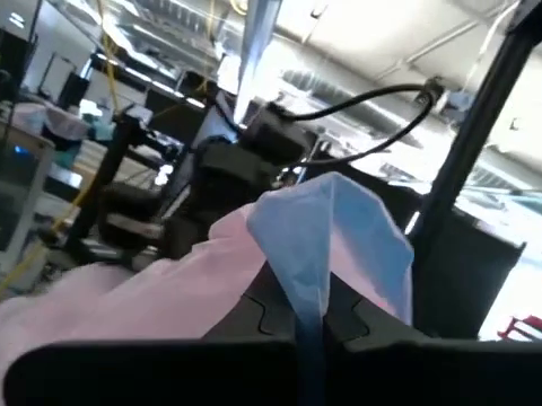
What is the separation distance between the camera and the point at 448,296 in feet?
8.83

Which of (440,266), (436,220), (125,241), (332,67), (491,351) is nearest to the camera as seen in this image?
(491,351)

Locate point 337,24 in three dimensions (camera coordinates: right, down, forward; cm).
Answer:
(66.9, -182.3, 373.9)

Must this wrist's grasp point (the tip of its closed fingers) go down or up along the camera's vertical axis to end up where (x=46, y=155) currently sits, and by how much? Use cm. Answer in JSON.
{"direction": "up", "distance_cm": 24.5}

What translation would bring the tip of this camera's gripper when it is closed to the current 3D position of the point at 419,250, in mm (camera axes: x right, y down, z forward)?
(220, 54, 455)

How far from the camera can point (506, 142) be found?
4.29 m

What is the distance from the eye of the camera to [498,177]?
449.4 cm

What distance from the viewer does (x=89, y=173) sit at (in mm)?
2071

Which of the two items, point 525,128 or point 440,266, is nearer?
point 440,266

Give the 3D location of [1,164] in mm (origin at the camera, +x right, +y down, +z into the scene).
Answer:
(-1243, -179, 1646)

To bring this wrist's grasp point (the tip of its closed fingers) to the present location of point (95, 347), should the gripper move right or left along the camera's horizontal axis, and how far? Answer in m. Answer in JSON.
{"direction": "left", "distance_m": 0.024}

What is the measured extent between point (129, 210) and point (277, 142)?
15.0 centimetres

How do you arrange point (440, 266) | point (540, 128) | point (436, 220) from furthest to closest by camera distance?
1. point (540, 128)
2. point (440, 266)
3. point (436, 220)

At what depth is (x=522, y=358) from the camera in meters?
0.04

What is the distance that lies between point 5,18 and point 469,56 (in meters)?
4.97

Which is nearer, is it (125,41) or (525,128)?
(525,128)

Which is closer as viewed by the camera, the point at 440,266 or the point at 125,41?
the point at 440,266

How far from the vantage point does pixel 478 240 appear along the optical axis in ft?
8.86

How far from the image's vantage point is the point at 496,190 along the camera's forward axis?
4.48m

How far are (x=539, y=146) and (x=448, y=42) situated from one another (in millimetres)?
1780

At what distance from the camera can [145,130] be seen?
3.289 feet

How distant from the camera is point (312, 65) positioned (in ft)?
14.67

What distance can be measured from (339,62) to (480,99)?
4.23m

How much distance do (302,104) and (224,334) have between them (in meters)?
5.32

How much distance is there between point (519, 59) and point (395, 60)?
362.3 centimetres

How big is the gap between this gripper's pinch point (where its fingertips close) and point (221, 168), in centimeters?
20.4

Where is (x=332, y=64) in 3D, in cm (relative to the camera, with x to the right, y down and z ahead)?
(75.0, -169.6, 450.9)
